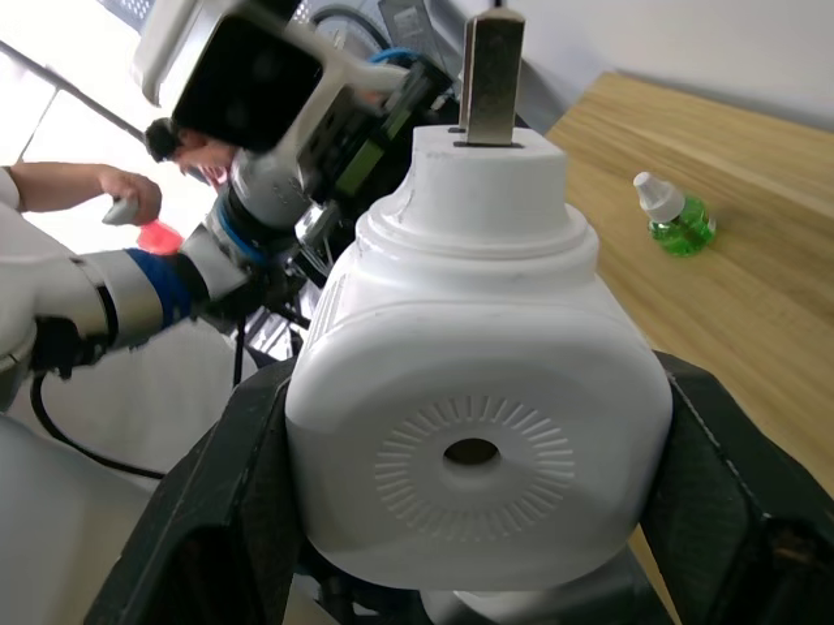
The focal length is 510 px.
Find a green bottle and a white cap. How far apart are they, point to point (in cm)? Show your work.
Green bottle: pixel (682, 224), depth ≈ 39.0 cm
White cap: pixel (661, 201), depth ≈ 38.2 cm
Gap across the image ≈ 2.6 cm
Depth gap = 39.0 - 38.2 = 0.8 cm
Total distance = √(gap across the image² + depth gap²) = √(2.6² + 0.8²) = 2.7 cm
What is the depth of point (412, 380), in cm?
6.7
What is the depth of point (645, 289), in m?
0.418
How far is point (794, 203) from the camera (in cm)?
35.9
